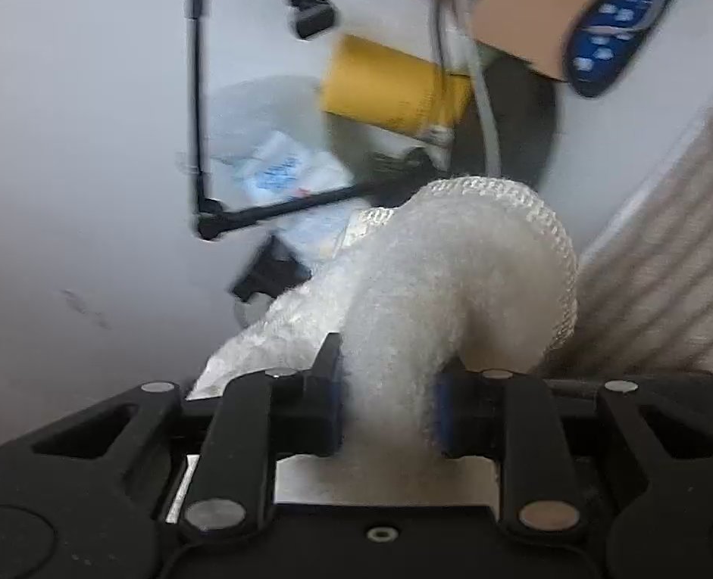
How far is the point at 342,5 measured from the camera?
0.535 metres

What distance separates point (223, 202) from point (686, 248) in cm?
40.6

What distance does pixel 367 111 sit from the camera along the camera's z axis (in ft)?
1.759

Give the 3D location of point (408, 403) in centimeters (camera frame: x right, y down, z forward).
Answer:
(1.0, 2.2, 10.7)

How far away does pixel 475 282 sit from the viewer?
4.99 inches

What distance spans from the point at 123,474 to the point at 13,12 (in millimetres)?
692

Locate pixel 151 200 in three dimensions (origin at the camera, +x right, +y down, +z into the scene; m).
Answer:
(-0.293, -0.121, 0.763)

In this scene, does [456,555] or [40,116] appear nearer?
[456,555]

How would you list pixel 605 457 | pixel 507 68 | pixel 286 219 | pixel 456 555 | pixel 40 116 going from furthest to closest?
pixel 40 116 > pixel 286 219 > pixel 507 68 > pixel 605 457 > pixel 456 555

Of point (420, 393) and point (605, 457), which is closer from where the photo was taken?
point (605, 457)

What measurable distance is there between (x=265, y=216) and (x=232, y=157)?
60 millimetres

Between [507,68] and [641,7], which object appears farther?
[507,68]

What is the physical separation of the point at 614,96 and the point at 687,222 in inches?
5.04

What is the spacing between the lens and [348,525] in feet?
0.198

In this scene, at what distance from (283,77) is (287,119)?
9.2 cm

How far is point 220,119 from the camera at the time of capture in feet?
1.581

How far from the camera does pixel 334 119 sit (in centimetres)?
55.4

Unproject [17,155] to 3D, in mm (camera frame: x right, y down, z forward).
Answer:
(-496, -179, 699)

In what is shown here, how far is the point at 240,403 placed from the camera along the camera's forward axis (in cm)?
9.1

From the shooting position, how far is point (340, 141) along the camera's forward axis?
20.85 inches

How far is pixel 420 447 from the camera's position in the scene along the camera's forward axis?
105 mm

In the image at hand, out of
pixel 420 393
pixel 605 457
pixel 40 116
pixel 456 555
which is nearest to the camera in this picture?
pixel 456 555

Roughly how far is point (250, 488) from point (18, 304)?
1.135 meters
